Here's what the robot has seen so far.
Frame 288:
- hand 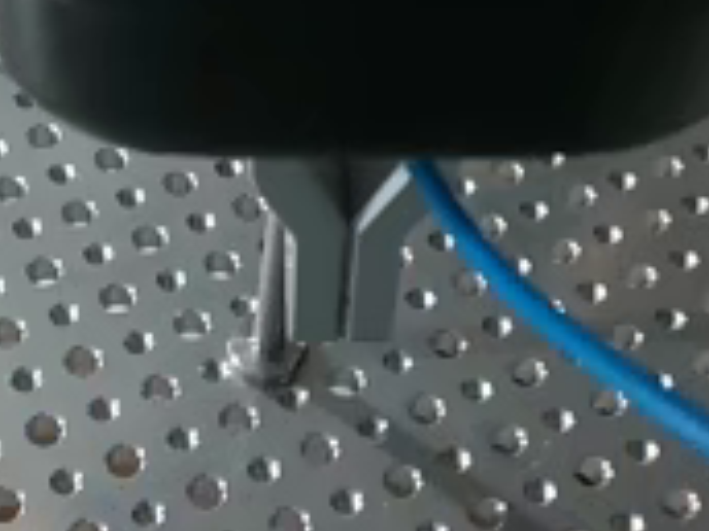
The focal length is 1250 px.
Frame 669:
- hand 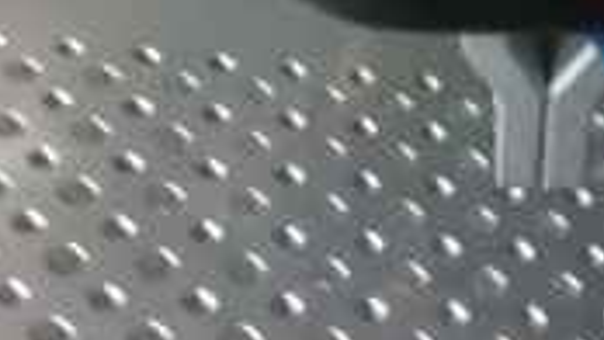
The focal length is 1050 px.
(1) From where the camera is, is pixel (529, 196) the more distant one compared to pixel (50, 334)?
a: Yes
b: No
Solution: a
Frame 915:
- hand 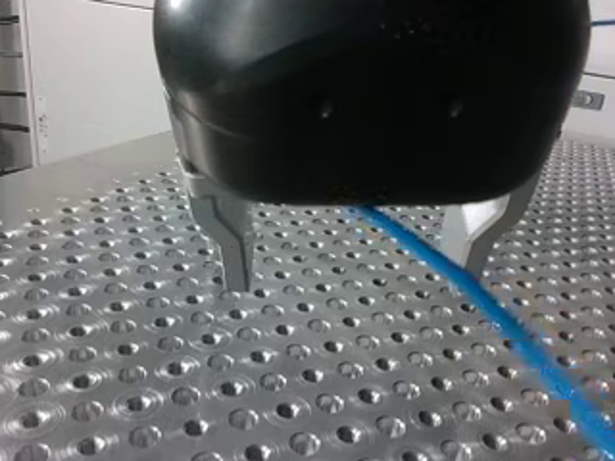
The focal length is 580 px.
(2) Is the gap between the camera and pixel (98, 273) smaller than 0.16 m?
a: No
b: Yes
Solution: a
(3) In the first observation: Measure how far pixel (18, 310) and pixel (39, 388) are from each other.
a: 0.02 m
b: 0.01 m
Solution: a
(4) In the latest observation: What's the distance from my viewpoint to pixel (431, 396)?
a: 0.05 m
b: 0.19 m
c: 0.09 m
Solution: b
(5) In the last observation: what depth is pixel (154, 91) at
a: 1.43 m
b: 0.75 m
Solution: a
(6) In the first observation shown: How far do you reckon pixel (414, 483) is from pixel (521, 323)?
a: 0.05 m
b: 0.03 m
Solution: a
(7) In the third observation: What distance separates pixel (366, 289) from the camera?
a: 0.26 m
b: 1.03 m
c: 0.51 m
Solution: a
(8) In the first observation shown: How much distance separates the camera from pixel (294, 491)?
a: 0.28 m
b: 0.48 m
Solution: a
